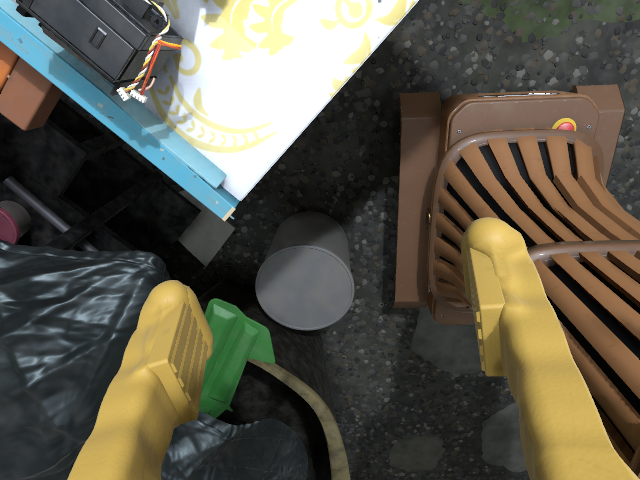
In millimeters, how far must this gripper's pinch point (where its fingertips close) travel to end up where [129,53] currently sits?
207

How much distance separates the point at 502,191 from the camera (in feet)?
2.365

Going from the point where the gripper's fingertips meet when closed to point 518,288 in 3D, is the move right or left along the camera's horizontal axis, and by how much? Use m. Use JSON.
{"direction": "right", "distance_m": 0.044}

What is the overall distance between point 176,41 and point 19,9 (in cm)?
9.1

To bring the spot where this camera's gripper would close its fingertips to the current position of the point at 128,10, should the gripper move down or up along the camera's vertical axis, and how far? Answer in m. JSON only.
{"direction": "up", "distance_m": 0.155}

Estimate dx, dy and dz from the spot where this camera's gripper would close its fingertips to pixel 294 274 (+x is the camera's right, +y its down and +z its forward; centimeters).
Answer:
(-6.0, 6.2, 78.7)

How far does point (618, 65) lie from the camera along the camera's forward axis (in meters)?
0.925

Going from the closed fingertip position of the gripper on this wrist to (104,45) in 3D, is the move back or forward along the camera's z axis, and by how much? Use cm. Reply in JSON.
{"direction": "forward", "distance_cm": 11.0}

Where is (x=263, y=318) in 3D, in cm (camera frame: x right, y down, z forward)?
(-13.9, 19.3, 100.4)

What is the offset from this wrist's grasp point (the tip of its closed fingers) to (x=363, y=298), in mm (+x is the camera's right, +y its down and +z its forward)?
(127, 158, 1082)

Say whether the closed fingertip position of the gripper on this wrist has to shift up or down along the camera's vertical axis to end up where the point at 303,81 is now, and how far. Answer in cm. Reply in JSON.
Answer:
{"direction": "up", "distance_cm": 13.7}

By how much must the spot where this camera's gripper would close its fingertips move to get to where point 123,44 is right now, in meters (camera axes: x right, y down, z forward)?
(-0.120, -0.133, 0.109)

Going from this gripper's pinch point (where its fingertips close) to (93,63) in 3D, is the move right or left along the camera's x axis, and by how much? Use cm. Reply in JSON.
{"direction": "left", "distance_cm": 14.1}

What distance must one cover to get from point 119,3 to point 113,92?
0.052m

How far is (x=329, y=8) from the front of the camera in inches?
11.44

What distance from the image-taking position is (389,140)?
1.018 meters

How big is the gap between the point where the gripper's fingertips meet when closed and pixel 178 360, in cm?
5.1

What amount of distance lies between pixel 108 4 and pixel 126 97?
52 millimetres

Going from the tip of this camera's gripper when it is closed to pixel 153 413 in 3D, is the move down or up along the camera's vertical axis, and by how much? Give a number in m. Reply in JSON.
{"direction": "down", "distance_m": 0.025}

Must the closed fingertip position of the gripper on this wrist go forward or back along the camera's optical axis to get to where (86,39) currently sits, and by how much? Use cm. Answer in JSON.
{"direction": "forward", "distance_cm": 10.9}
